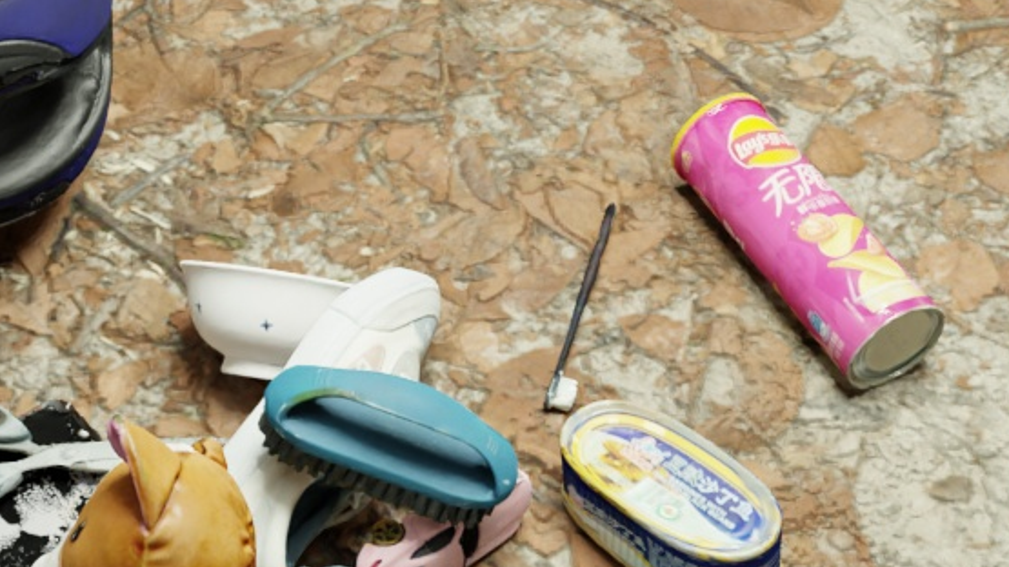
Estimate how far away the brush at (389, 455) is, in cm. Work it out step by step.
Edge pixels: (264, 394), (516, 481)
Real size parallel to the image plane: about 14.2 cm
Size in pixels = sqrt((516 - 264)^2 + (481 - 394)^2) = 267 px
Focal length: about 1670 px
Depth = focal length * real size / size in pixels = 1670 * 14.2 / 267 = 88.8 cm
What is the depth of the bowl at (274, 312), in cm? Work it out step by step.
Edge pixels: (179, 264), (347, 287)
Real size parallel to the image plane: about 10.5 cm
Size in pixels = sqrt((347 - 179)^2 + (287 - 264)^2) = 170 px
Depth = focal length * real size / size in pixels = 1670 * 10.5 / 170 = 103.1 cm
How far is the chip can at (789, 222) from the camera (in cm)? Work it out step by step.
Edge pixels: (700, 107), (912, 368)
Real size parallel to the image plane: about 21.5 cm
Size in pixels = sqrt((912 - 700)^2 + (368 - 107)^2) = 336 px
Depth = focal length * real size / size in pixels = 1670 * 21.5 / 336 = 106.9 cm
